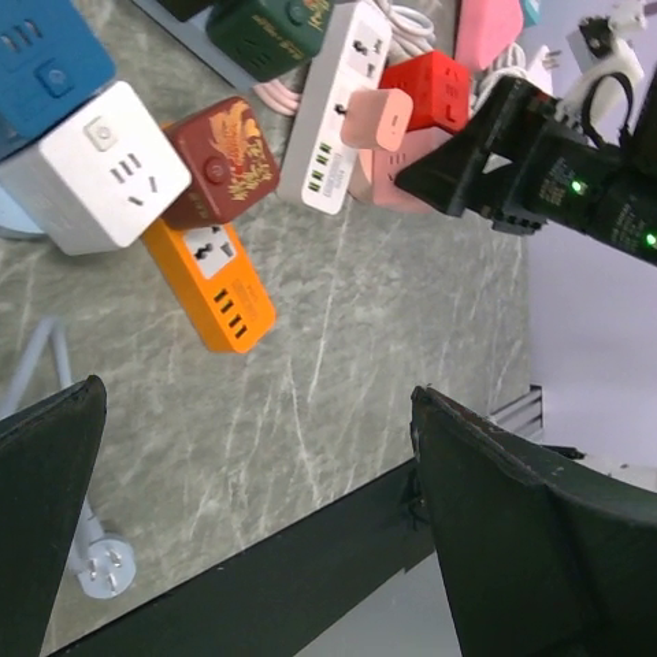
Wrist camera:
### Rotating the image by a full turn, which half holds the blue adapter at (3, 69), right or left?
left

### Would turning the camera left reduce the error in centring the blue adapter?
yes

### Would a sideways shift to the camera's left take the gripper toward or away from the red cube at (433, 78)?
away from

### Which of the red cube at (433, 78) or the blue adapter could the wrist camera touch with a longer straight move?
the red cube

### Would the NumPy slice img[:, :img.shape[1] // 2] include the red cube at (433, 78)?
no

